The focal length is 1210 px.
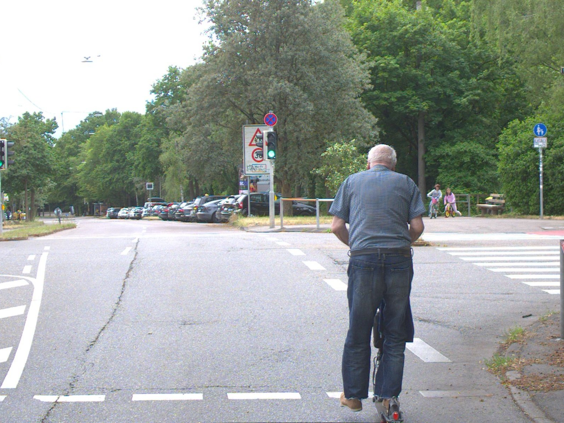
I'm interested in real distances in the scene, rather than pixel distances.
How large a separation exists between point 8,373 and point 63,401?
4.46ft

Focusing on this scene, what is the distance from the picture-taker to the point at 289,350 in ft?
36.6

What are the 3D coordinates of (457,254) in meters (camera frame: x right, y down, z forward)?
(3.29, 0.80, 22.67)

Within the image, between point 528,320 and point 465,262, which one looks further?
point 465,262

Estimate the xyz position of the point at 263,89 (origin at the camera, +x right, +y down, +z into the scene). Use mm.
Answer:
(-725, -4662, 46448)

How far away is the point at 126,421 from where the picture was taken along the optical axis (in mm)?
7925

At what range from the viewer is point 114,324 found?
1317 cm

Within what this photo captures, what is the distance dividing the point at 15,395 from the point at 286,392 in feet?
6.60

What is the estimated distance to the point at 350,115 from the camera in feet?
154

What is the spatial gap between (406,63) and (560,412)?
47.4 m

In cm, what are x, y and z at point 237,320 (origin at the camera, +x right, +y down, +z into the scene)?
(-49, 121, 1353)

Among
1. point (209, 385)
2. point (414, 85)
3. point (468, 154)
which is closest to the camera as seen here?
point (209, 385)

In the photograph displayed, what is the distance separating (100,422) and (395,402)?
1.96 meters

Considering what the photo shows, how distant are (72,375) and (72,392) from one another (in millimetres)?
747

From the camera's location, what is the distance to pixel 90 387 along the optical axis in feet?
30.0

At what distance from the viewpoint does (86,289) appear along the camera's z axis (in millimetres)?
16693

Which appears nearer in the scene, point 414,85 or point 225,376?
point 225,376

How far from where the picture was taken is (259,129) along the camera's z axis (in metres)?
48.1

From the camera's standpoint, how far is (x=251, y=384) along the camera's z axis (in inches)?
369

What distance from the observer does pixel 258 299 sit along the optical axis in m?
15.5

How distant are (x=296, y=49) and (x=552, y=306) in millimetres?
30945

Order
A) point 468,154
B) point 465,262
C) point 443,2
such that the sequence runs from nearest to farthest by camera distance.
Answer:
point 465,262
point 468,154
point 443,2
